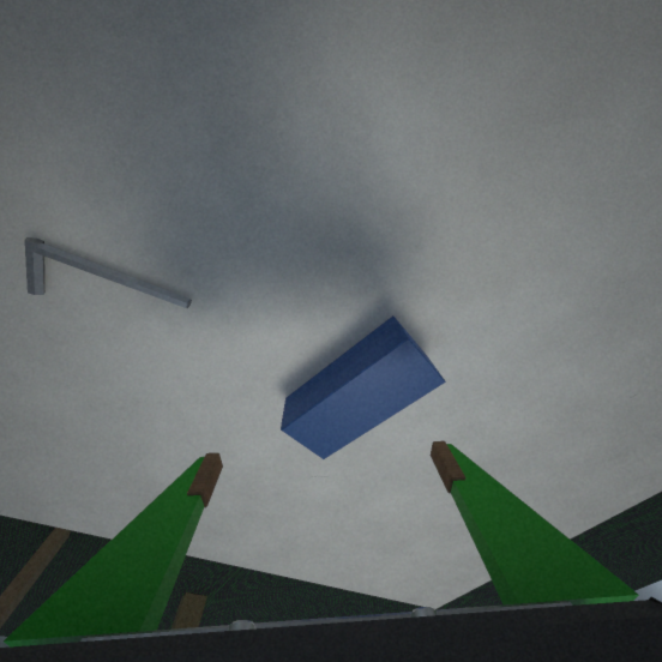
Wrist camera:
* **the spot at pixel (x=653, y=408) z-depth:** 21.1 centimeters
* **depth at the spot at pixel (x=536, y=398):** 19.9 centimeters
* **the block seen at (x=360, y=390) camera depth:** 14.7 centimeters
